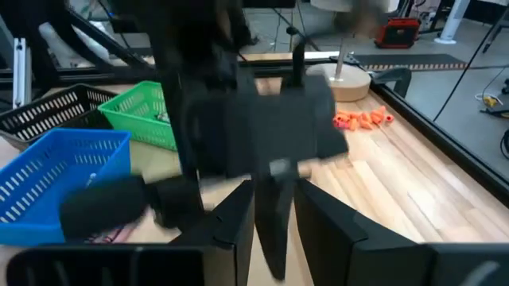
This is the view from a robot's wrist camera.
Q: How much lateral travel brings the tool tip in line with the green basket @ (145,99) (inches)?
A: 8 inches left.
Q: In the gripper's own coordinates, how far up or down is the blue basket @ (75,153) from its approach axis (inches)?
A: 3 inches down.
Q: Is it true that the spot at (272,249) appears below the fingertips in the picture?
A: Yes.
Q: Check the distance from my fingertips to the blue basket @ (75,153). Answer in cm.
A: Around 36 centimeters.
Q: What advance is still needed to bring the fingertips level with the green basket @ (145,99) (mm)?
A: Around 373 millimeters.
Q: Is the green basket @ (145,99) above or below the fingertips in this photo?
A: Above.
